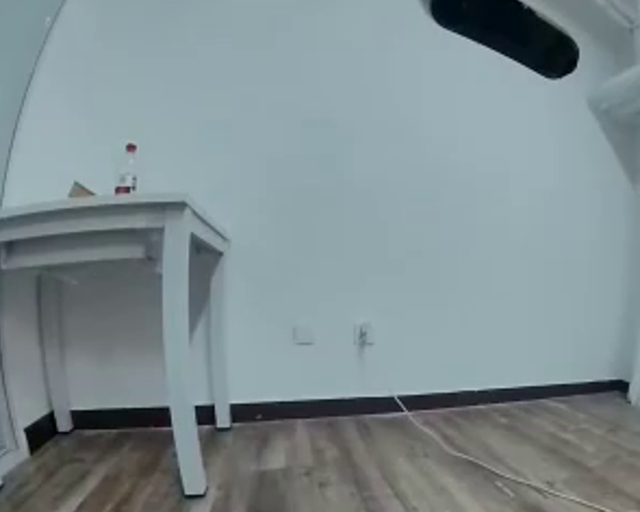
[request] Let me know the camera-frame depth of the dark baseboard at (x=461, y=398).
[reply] Somewhere near 56.1 in.
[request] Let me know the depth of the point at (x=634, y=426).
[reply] Somewhere near 36.0 in.
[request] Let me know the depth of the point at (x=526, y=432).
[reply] Somewhere near 40.0 in.
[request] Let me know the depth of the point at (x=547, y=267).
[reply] Somewhere near 61.3 in.
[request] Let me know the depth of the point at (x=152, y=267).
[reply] Somewhere near 38.1 in.
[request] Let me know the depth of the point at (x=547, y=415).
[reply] Somewhere near 47.1 in.
